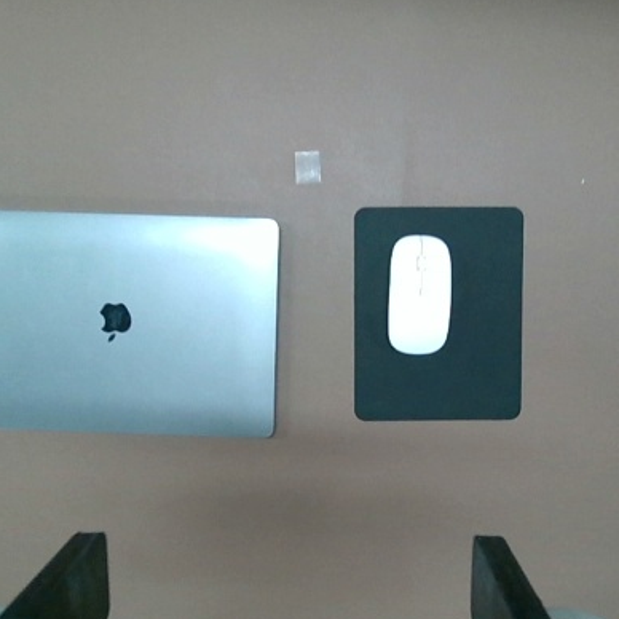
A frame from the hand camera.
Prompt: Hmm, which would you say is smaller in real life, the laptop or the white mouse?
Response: white mouse

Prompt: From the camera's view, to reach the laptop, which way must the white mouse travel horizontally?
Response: left

